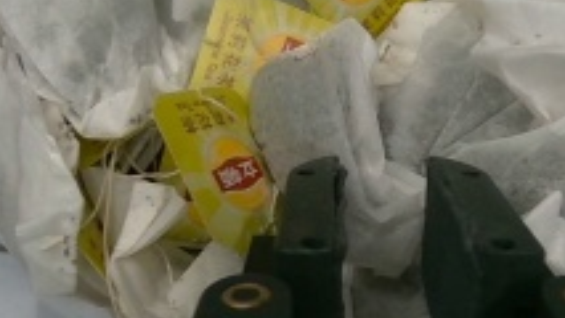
Is distance camera to the tea bag @ (x=335, y=115) smaller than 50 mm? Write 1 for yes and 0 for no.
0
Can you tell how far the spot at (x=423, y=72) is from the camera?
125 mm.
What's the depth of the spot at (x=141, y=131) in this frame?
129 mm.
I'd like to know which is nearer the camera: the spot at (x=57, y=189) or the spot at (x=372, y=311).
The spot at (x=372, y=311).
Estimate the real-world distance between the spot at (x=372, y=311) and the tea bag @ (x=335, y=115).
33 mm.
Could you estimate how far the spot at (x=70, y=102) is from the camera?
124 mm.
